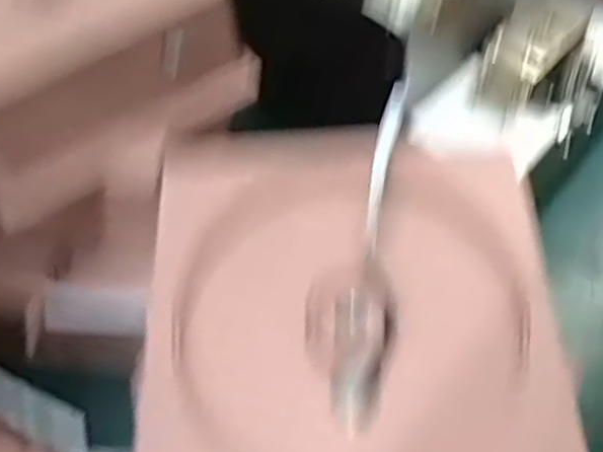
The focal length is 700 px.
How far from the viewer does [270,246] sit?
0.666 ft

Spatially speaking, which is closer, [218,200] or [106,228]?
[218,200]

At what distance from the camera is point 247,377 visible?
18.3 centimetres

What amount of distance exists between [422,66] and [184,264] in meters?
0.171

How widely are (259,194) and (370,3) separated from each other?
106 millimetres

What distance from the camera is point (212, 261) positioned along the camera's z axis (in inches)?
7.90

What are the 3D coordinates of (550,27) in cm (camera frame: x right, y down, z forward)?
(11.4, -9.0, 30.5)

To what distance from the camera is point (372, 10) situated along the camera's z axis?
268 mm

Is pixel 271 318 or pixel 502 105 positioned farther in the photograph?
pixel 502 105

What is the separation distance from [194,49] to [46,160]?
0.069 metres

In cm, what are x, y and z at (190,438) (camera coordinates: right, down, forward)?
(-2.6, 4.9, 17.1)

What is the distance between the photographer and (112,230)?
1.035ft

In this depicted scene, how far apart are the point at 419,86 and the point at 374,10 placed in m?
0.057

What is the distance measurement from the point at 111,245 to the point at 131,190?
0.137 ft

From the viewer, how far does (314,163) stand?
21.1 centimetres

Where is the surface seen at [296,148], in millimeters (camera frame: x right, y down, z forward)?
(-1, -24, 213)

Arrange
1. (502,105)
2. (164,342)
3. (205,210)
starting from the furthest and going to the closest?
1. (502,105)
2. (205,210)
3. (164,342)

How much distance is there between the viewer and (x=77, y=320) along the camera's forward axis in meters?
0.311

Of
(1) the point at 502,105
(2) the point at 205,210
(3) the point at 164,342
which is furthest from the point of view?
(1) the point at 502,105

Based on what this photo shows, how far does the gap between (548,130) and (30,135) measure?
0.217 m

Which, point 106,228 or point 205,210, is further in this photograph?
point 106,228

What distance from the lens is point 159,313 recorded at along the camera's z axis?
19.2 cm

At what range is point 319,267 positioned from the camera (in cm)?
19.9
